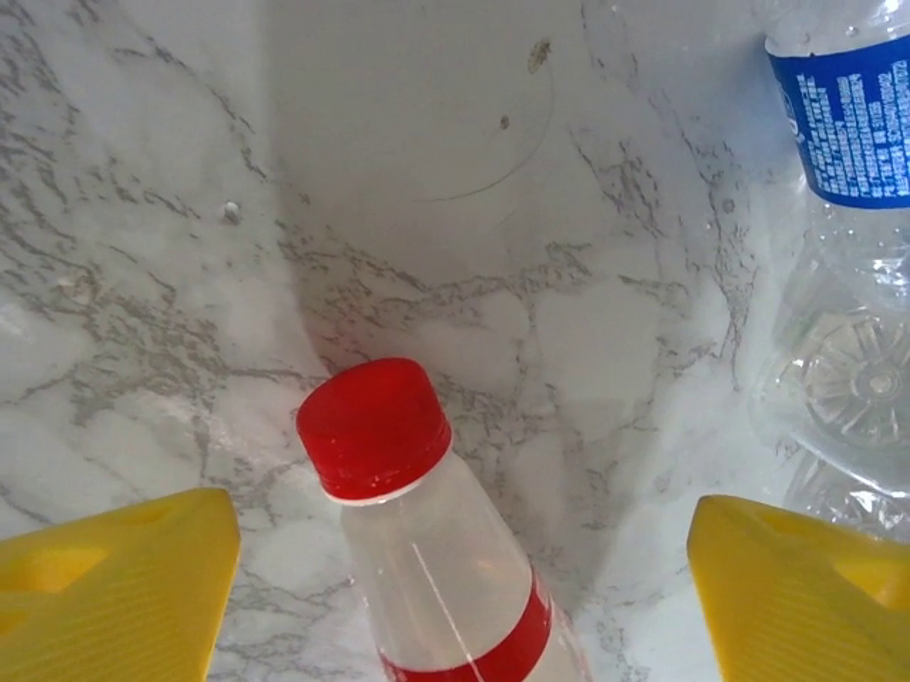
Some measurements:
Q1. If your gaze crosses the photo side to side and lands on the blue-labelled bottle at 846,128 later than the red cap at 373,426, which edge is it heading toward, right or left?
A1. right

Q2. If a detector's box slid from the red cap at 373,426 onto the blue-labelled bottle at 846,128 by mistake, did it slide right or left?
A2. right

